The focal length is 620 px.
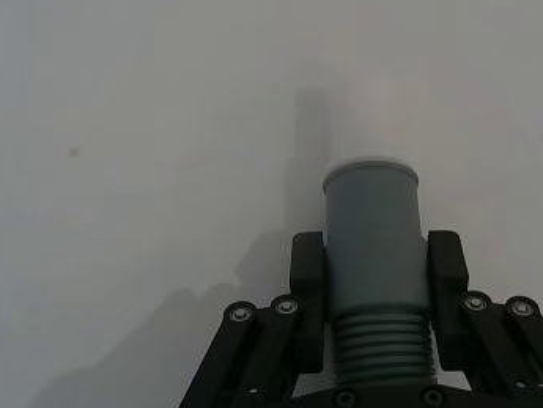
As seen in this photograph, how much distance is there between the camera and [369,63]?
7.60 inches

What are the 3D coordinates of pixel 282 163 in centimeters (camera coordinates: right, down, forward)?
(0.4, -1.3, 19.9)

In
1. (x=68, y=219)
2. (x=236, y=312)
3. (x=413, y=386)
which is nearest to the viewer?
(x=413, y=386)

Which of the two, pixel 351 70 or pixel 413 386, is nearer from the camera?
pixel 413 386

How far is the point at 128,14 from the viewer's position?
21.1cm

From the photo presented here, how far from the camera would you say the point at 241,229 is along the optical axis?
192 mm

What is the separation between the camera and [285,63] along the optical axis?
0.206 meters

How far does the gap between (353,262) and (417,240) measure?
19 millimetres

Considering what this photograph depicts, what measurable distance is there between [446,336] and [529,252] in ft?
0.169

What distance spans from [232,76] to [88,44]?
4.7cm

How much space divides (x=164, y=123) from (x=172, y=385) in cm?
7.9

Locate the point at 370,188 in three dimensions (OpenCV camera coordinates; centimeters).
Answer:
(2.7, -0.4, 16.4)

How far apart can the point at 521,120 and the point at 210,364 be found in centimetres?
12.2

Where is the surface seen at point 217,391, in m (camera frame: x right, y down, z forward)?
(-0.011, 0.038, 0.131)

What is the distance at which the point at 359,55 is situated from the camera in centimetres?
19.4

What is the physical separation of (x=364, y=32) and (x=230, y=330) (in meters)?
0.106

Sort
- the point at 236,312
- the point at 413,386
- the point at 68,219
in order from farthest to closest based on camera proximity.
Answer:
the point at 68,219, the point at 236,312, the point at 413,386

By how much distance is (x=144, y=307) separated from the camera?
183 millimetres

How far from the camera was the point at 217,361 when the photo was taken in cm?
13.9

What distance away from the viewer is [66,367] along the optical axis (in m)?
0.177

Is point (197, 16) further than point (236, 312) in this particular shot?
Yes

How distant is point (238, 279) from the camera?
18.7cm

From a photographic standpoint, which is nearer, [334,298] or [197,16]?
[334,298]
